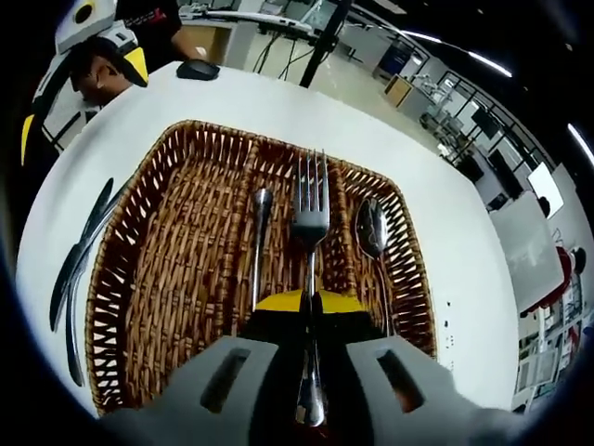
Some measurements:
Which is closer: the spoon seen at column 373, row 232, the utensil seen at column 259, row 247? Answer in a sentence. Answer: Pretty sure it's the utensil.
What's the camera's distance to the point at column 279, row 252? Give it in centimeters. Tell me briefly. Answer: Depth: 16.3 centimetres.
Is the fork seen at column 310, row 218 further back in the scene than the point at column 294, row 296? Answer: Yes.
distance camera the point at column 459, row 212
Give it in centimeters. Tell me briefly. Answer: Around 38.9 centimetres.
Tell me how far into the scene the point at column 159, row 315 sits, measured from the camera. Give it in centimeters. Tell me briefly. Answer: Looks like 9.4 centimetres.
Please report the distance between the lens and the point at column 288, row 311. Give it in centimeters. Tell me briefly. Answer: Around 8.1 centimetres.
Camera distance of the point at column 165, row 227? Give it in centimeters. Tell me briefly. Answer: 13.3 centimetres or so.
